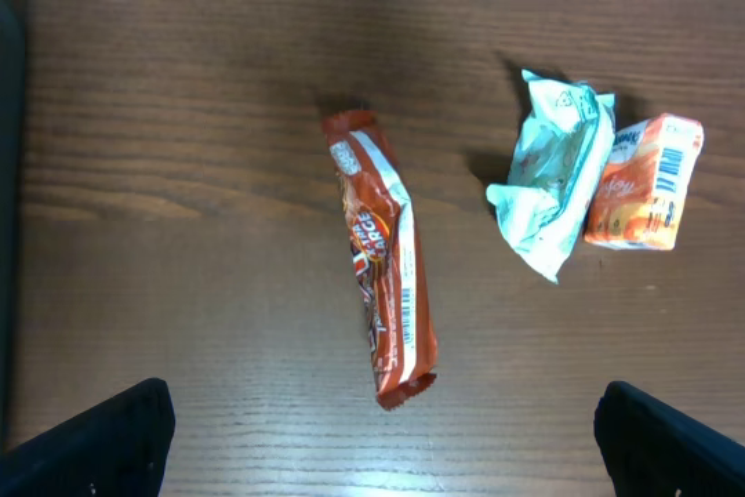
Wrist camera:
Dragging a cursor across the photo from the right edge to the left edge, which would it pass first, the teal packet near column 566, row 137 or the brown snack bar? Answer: The teal packet.
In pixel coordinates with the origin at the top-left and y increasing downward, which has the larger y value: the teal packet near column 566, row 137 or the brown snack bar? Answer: The brown snack bar.
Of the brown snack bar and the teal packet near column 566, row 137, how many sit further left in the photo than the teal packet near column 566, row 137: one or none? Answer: One.
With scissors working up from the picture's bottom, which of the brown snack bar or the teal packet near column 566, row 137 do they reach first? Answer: The brown snack bar.
